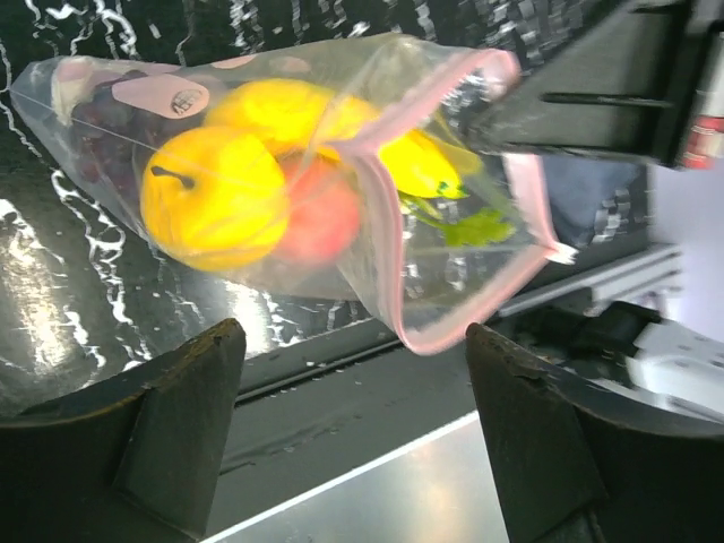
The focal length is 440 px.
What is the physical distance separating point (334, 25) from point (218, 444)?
409mm

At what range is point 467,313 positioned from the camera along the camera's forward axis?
0.757 feet

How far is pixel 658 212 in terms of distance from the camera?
69.2 cm

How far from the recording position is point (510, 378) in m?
0.105

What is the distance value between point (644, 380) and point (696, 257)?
1.244 ft

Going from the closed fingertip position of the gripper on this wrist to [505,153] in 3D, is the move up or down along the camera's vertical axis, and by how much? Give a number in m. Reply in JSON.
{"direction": "up", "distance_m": 0.076}

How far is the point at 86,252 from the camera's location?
35.2 centimetres

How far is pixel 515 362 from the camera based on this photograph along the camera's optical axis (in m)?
0.107

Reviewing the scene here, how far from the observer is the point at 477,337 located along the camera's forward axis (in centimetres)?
13.7

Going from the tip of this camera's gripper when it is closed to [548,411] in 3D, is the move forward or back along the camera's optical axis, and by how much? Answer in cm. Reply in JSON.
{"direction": "back", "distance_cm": 6.5}

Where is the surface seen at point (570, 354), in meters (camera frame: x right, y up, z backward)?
(0.242, -0.092, -0.512)

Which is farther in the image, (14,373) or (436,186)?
(14,373)

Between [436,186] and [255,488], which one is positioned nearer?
[436,186]

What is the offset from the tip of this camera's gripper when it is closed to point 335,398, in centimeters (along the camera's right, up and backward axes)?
(-2.8, -11.1, -31.7)

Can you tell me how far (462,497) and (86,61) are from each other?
23.81 inches

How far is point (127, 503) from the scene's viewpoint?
0.242 ft

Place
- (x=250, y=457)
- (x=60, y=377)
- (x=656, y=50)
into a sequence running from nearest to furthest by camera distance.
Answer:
(x=656, y=50) → (x=60, y=377) → (x=250, y=457)

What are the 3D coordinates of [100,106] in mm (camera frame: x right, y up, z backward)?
(-178, 114, -295)

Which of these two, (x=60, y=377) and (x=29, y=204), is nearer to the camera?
(x=29, y=204)

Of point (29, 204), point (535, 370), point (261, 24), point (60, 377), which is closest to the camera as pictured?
point (535, 370)

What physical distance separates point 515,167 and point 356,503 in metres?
0.425

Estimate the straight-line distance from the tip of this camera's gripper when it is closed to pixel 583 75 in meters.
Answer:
0.147

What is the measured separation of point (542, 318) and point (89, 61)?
537 millimetres

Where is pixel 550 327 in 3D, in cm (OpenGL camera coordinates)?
(23.3, -6.5, -54.9)

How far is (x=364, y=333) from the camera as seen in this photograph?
48.0 centimetres

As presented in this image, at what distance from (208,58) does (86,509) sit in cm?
38.9

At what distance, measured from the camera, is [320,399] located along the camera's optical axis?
1.507 ft
